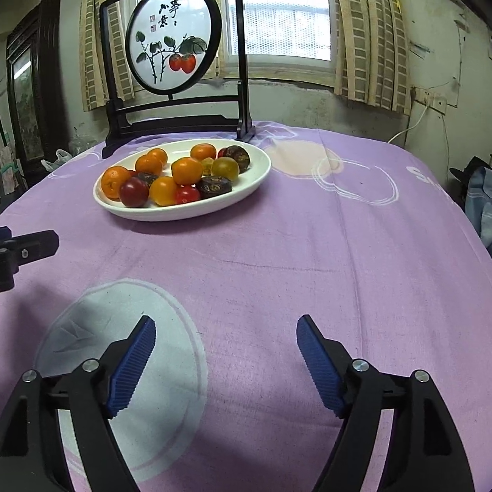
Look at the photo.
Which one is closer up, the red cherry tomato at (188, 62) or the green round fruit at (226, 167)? the green round fruit
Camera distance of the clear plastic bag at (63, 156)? 0.961m
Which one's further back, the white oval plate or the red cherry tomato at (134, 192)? the white oval plate
